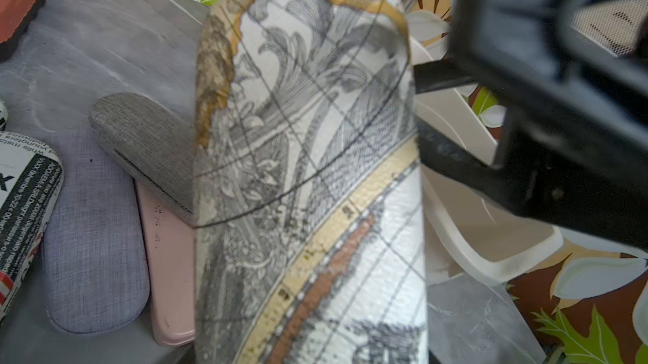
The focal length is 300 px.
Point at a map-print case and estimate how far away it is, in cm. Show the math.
Location: (307, 200)
Endpoints: (194, 211), (421, 208)
Size in pixels = sqrt((421 - 194)**2 + (211 - 208)**2) = 227 px
Physical size ~ 5.6 cm
Depth = focal length * physical size / size in pixels = 300 * 5.6 / 227 = 7.4 cm
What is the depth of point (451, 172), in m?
0.126
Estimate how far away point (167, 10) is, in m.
0.467
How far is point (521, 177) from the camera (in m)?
0.127
